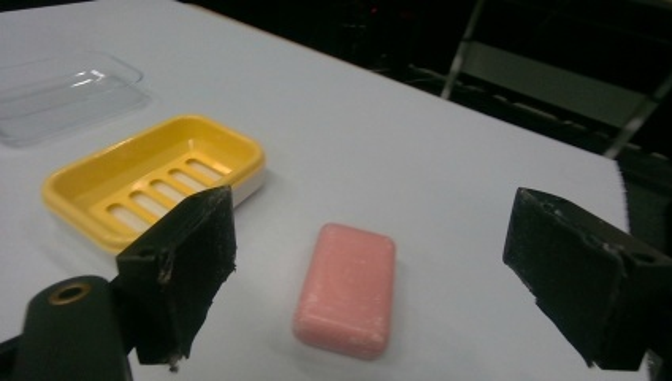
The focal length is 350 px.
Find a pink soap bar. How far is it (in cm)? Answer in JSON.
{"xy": [344, 310], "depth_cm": 18.4}
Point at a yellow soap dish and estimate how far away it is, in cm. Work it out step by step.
Position in the image: (113, 192)
Opposite edges: (65, 218), (253, 141)
Apparent size = √((253 − 65)² + (218 − 141)²) = 203 px
Actual size ≈ 13.1 cm
Distance = focal length × actual size ÷ apparent size = 350 × 13.1 ÷ 203 = 22.6 cm
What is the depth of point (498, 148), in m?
0.39
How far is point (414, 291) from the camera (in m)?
0.23
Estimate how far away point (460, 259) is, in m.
0.26
